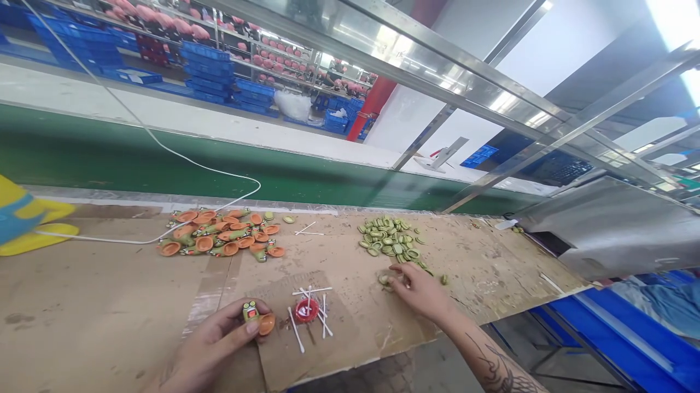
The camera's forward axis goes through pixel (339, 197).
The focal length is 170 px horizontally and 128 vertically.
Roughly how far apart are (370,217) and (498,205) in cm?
164.3

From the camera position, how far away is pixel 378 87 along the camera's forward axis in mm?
1461

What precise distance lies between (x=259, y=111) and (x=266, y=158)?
10.366 ft

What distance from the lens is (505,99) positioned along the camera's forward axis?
1.815 feet

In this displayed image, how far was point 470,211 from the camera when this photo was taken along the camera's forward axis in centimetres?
136.7

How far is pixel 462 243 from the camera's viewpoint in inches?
24.53

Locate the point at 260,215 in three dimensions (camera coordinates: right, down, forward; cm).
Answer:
(-19.9, 6.0, 43.2)

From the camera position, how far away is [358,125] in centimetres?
177.3

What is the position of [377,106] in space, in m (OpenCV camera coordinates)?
(0.370, -1.160, 1.641)

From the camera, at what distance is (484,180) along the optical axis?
0.580 meters

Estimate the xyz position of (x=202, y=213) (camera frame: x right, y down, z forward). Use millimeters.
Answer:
(-305, 47, 382)

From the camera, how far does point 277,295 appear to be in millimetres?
315

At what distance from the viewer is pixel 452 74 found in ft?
1.790

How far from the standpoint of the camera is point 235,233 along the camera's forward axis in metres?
0.357

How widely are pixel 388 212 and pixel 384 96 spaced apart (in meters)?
1.614

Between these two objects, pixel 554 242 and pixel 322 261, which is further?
pixel 554 242

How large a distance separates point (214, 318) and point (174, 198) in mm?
379

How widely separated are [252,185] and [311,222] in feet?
0.817

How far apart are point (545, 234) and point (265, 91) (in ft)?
12.596
